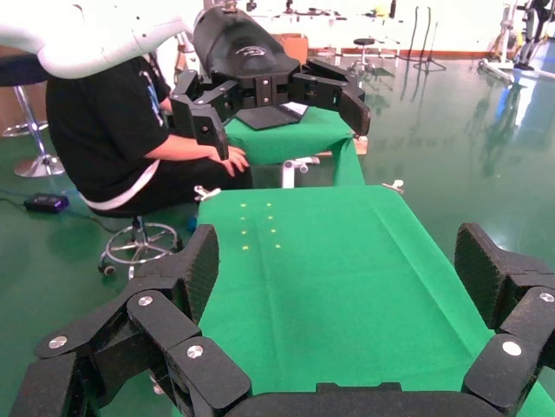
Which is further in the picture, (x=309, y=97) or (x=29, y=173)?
(x=29, y=173)

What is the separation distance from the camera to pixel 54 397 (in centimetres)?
7.7

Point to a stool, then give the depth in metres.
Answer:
(139,242), 1.523 metres

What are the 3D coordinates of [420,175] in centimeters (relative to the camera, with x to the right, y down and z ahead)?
(88.1, -20.7, 226.2)

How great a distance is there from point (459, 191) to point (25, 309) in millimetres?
2085

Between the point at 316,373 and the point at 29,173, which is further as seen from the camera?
the point at 29,173

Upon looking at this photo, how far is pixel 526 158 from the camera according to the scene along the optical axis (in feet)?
7.748

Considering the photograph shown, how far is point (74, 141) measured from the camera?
3.936ft

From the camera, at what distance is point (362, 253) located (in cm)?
82.3

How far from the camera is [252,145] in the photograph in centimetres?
145.0

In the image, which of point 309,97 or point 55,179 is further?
point 55,179

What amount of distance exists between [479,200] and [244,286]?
5.704 feet

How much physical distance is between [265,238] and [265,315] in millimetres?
231

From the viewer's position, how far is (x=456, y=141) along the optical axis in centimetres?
262.2

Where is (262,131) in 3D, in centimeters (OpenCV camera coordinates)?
(-5.4, -29.0, 144.3)

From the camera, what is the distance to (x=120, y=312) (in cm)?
10.3

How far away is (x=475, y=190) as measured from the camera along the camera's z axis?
208.2 cm

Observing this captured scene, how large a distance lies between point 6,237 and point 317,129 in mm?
1436
